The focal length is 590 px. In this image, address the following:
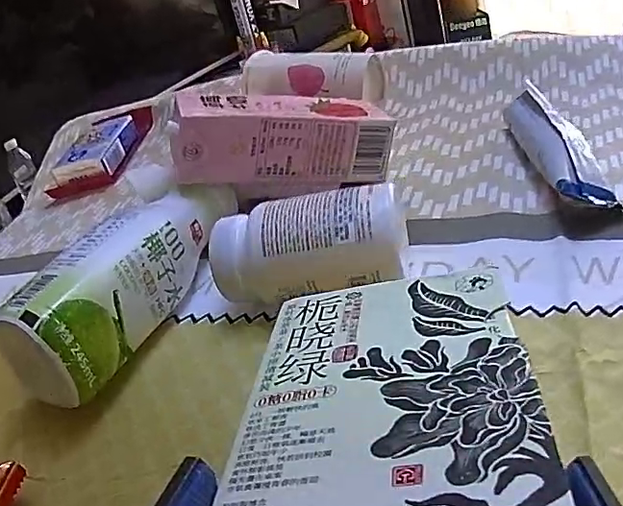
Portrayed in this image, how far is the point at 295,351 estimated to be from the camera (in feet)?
0.496

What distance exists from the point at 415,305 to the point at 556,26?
281.2 centimetres

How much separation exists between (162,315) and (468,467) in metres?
0.202

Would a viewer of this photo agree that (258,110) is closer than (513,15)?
Yes

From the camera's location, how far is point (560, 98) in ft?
1.259

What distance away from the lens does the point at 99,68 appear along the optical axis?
67.51 inches

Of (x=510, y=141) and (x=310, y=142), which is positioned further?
(x=510, y=141)

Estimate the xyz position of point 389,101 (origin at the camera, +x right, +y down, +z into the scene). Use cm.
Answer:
(5.8, -11.7, 44.1)

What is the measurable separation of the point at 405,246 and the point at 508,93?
22.0 cm

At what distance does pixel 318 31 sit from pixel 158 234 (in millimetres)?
2001

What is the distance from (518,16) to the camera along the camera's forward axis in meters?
2.576

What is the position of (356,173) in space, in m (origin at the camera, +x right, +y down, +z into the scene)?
(0.024, -0.045, 0.329)

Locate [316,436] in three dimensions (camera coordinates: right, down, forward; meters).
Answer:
(0.001, 0.038, 0.118)

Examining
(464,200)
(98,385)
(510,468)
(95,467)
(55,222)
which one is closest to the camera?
(510,468)

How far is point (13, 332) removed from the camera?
221 mm

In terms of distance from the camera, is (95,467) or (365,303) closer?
(365,303)

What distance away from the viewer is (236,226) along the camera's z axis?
253 millimetres

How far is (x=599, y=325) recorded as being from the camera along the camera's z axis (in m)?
0.207

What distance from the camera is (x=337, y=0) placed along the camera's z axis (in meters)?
2.213

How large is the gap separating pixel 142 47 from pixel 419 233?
178.7cm

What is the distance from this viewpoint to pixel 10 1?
4.711ft

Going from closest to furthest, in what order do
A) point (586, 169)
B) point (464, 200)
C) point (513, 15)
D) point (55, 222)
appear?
1. point (586, 169)
2. point (464, 200)
3. point (55, 222)
4. point (513, 15)

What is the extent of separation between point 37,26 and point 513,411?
1.797 meters
